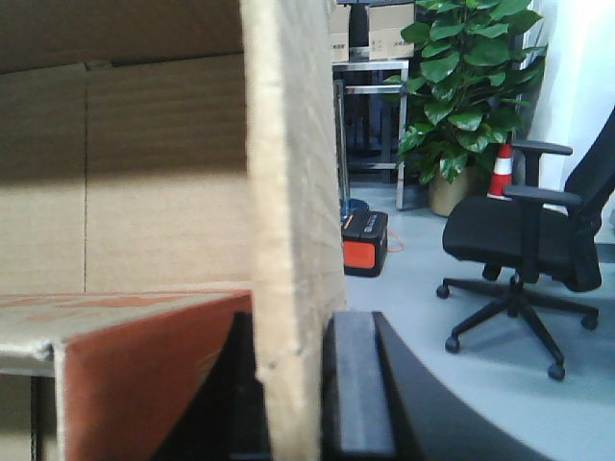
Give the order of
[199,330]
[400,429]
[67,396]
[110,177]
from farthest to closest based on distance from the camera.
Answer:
[110,177] > [199,330] > [67,396] > [400,429]

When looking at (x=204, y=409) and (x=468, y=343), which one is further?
(x=468, y=343)

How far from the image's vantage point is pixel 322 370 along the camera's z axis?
0.09 meters

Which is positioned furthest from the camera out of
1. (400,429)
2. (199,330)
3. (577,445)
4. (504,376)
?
(504,376)

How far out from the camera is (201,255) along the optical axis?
0.29 meters

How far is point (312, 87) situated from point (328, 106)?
3.9 centimetres

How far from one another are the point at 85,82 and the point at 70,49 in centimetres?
3.3

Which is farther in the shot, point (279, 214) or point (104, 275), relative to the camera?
point (104, 275)

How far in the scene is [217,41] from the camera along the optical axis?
0.27 metres

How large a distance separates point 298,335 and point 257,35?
0.158 feet

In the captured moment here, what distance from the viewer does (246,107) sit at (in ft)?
0.95

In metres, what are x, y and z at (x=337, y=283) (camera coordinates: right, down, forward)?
(0.010, 0.021, 0.144)

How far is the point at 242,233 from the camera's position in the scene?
0.30 metres

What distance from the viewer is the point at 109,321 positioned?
14.3 cm

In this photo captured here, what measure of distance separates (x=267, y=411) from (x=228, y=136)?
22.1 cm

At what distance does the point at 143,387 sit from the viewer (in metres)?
0.13

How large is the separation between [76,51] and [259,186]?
256 millimetres

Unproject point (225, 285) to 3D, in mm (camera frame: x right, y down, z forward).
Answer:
(-50, 43, 290)

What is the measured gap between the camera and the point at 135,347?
0.435 feet

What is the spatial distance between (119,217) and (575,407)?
1.48 m

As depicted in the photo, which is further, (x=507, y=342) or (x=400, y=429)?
(x=507, y=342)

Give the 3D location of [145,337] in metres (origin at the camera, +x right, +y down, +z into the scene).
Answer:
(-0.047, 0.036, 0.139)

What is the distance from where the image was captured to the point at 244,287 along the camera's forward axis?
0.967 ft
